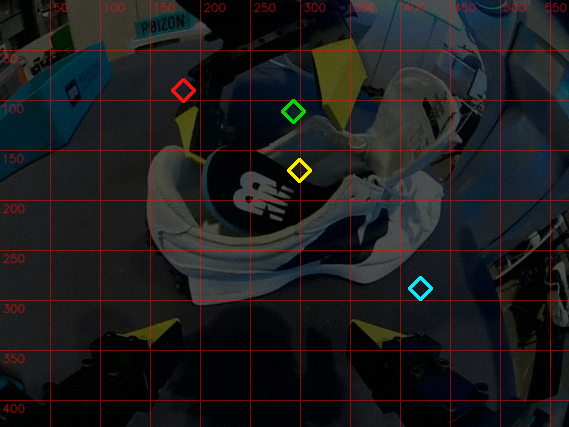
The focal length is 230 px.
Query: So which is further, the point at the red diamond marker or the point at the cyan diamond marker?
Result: the point at the red diamond marker
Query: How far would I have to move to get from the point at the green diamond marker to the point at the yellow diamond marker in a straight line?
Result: 239 millimeters
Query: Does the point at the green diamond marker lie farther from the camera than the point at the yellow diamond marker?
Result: yep
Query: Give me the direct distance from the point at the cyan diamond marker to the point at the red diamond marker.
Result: 517 millimeters
